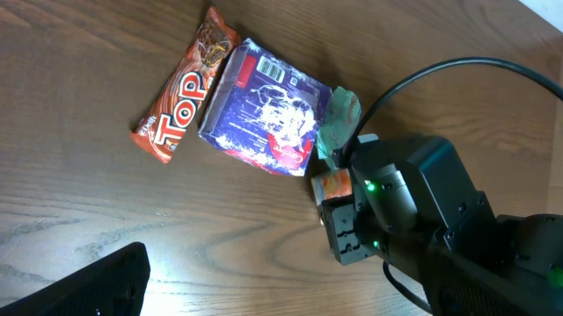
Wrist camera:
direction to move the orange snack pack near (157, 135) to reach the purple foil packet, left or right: right
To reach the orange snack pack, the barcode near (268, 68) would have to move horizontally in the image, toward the left.
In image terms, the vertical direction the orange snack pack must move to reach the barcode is up.
